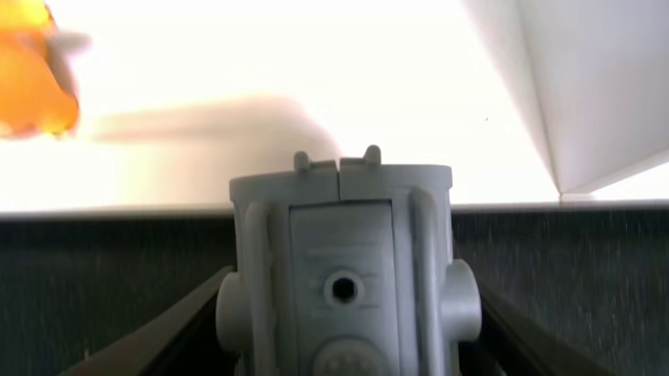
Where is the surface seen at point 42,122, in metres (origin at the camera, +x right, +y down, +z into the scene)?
(-0.153, -0.036, 0.181)

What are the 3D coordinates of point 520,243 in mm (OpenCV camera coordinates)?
(146, 42, 255)

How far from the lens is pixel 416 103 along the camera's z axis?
19.1 centimetres

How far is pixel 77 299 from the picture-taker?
25.6 centimetres

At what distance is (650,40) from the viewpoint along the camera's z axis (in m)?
0.124

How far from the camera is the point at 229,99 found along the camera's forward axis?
19.7 centimetres

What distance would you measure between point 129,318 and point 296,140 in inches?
7.48

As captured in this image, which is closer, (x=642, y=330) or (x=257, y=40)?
(x=257, y=40)

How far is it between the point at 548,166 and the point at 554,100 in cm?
3.5

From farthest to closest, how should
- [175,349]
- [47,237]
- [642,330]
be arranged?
1. [47,237]
2. [642,330]
3. [175,349]

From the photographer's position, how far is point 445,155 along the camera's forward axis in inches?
7.14

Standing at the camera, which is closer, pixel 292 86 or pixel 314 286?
pixel 314 286

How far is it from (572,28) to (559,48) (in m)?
0.011

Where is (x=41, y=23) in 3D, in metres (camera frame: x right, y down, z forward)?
(-0.132, -0.077, 0.156)

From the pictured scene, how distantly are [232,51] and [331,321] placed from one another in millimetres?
188

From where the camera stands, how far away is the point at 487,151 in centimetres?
18.1

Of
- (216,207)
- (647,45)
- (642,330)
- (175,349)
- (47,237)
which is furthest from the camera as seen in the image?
(47,237)

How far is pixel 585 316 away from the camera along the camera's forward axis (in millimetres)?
236

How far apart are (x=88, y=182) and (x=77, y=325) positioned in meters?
0.135

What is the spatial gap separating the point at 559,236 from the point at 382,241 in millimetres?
251

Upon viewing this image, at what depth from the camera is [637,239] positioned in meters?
0.252

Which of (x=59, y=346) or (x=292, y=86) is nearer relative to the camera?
(x=292, y=86)

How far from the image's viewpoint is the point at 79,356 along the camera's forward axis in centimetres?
24.3
